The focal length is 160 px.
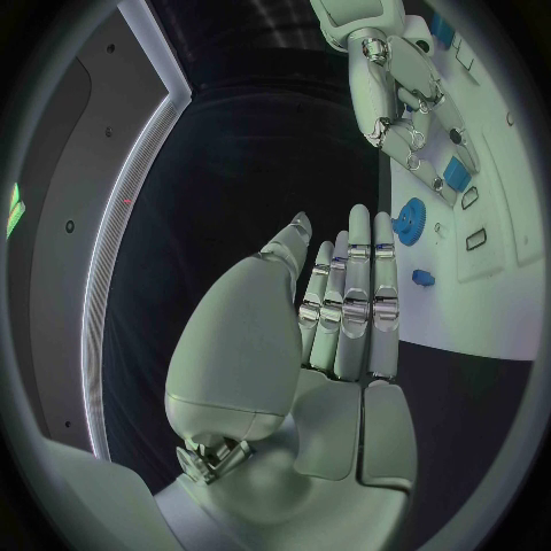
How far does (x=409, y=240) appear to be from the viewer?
187 millimetres

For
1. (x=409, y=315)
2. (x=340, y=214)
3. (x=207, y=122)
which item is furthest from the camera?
(x=207, y=122)

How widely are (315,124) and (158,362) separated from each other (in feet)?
4.008

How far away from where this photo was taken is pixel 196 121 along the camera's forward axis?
2.772 ft

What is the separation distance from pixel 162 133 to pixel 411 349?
1732mm

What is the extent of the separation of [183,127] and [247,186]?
917 mm

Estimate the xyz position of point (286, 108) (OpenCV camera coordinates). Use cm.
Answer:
(4.5, -73.1, 66.4)

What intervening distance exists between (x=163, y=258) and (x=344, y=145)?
1.011 metres

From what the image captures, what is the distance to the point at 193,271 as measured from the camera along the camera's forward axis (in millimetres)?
627

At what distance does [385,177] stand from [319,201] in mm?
275

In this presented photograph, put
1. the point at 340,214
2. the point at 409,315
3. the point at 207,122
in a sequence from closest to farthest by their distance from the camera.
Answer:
the point at 409,315 → the point at 340,214 → the point at 207,122

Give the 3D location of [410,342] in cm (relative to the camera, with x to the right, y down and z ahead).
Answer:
(17.7, 7.2, 15.6)

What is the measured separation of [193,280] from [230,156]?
20.34 inches

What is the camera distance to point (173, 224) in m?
0.701

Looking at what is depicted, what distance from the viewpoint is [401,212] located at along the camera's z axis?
20.3cm

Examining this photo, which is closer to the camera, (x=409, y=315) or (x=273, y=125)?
(x=409, y=315)

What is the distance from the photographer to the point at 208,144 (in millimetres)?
745

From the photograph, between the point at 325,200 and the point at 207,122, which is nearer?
the point at 325,200

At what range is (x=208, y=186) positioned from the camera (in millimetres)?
679

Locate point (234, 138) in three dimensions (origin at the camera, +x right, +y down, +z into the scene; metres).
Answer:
(-0.233, -0.592, 0.698)

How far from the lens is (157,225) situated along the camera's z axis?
738 mm

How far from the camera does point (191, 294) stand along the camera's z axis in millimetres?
613
